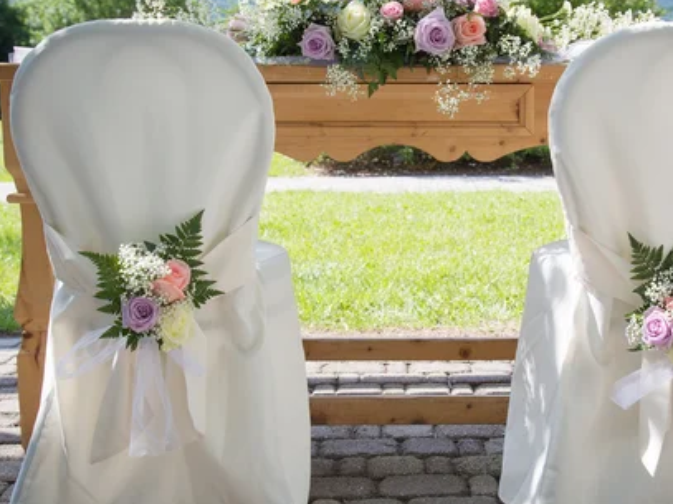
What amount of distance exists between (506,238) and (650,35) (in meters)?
4.42

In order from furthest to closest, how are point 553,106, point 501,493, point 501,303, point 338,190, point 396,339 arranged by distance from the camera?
point 338,190 > point 501,303 > point 396,339 > point 501,493 > point 553,106

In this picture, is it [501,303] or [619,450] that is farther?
[501,303]

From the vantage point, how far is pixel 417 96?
108 inches

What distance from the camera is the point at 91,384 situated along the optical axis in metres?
2.26

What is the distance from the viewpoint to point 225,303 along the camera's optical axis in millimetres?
2255

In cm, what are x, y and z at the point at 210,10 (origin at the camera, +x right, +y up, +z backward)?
(-38, 73, -283)

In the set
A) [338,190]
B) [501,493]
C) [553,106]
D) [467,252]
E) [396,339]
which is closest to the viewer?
[553,106]

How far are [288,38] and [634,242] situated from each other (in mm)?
1215

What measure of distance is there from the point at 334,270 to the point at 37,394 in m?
2.71

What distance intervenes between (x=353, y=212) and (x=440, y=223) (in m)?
0.89

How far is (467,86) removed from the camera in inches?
108

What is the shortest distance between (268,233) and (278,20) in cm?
394

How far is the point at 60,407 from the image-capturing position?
2.27m

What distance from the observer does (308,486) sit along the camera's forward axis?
2.55 m

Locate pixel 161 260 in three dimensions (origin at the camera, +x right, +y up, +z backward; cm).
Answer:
(-39, -2, -213)

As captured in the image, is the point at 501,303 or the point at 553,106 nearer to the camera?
the point at 553,106

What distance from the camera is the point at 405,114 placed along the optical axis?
9.12ft

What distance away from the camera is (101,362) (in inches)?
87.2

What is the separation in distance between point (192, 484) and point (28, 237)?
0.99 metres

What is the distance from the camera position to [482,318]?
4.52 metres

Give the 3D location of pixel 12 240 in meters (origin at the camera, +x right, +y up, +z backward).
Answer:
(-2.23, 0.08, -6.55)
